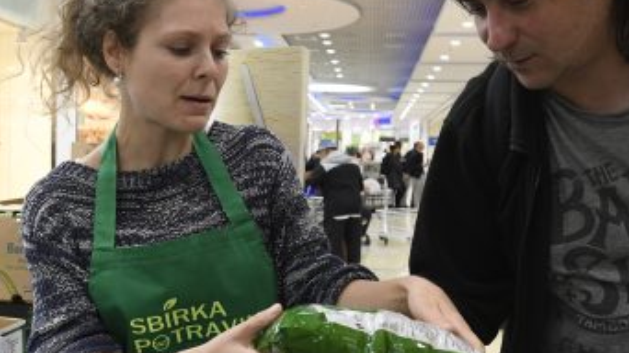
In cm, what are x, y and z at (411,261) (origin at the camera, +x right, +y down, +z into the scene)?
(18, 15, 120)

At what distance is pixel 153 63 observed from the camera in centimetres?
113

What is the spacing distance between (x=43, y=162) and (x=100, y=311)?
6.62 metres

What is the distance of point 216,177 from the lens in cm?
120

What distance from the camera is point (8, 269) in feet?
7.77

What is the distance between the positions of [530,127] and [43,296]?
81 centimetres

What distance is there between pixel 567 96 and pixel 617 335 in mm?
405

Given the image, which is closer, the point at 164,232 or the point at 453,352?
the point at 453,352

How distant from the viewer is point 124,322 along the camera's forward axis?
3.58 feet

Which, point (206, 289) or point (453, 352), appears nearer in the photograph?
point (453, 352)

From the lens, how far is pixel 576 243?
1.06 metres

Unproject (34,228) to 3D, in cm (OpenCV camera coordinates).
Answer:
(-44, 8, 113)

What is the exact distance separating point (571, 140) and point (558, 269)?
0.71 feet

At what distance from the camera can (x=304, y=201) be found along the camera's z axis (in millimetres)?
1276

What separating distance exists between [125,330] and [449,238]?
55cm

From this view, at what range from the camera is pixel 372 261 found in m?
9.24

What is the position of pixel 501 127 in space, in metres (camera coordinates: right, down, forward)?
(0.32, -0.08, 1.14)

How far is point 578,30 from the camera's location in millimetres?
1012

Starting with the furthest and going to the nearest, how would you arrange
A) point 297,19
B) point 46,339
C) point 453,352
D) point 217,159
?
point 297,19 > point 217,159 > point 46,339 > point 453,352

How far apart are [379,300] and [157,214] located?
0.40 meters

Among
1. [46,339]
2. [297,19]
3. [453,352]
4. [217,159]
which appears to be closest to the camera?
[453,352]

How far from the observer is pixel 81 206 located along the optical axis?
45.1 inches

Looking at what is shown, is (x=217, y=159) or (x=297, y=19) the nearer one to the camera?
(x=217, y=159)
